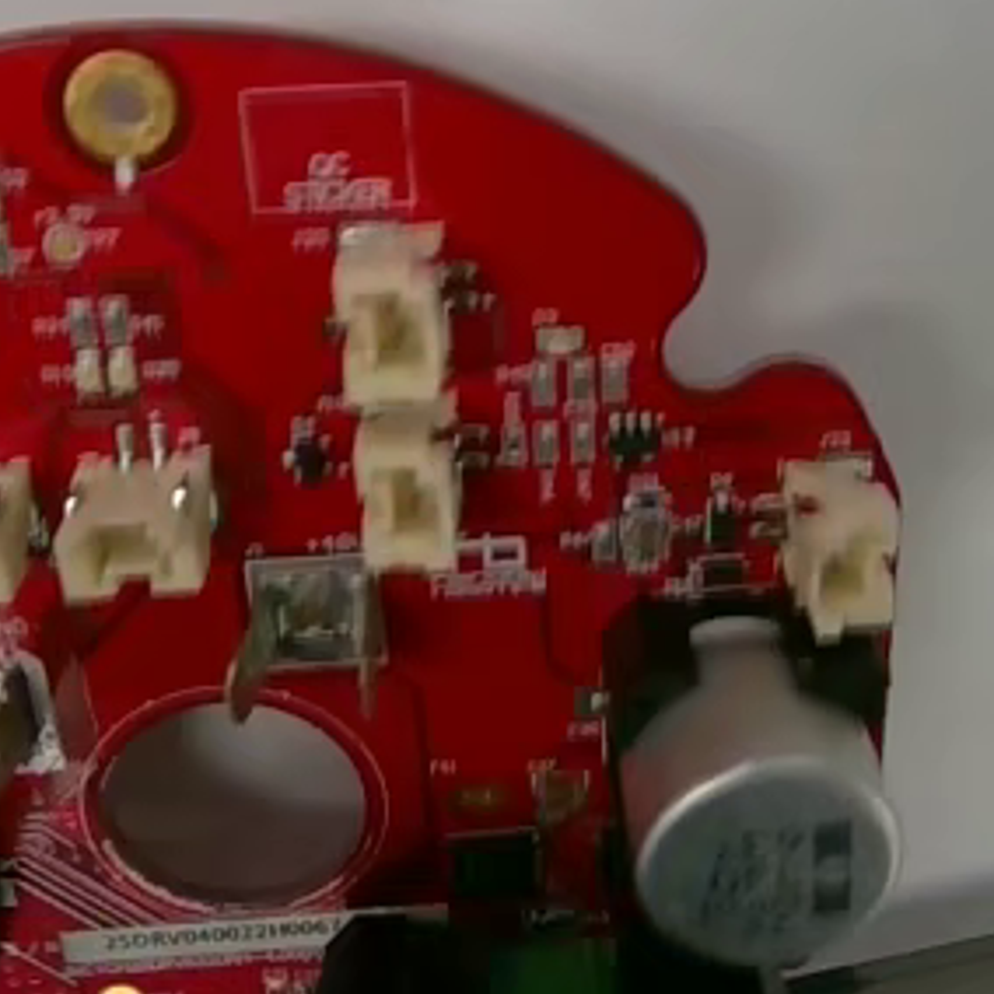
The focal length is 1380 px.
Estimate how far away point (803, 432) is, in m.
0.093
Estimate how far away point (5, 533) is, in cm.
8.5
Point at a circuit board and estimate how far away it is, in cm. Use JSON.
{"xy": [225, 509], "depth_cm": 9.0}
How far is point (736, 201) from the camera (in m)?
0.099
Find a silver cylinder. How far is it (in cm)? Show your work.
Location: (743, 813)
Edges: (658, 714), (851, 930)
Size in pixels = √((851 − 658)² + (930 − 714)²) = 290 px
Actual size ≈ 1.8 cm
Depth = focal length × actual size / size in pixels = 1380 × 1.8 / 290 = 8.6 cm
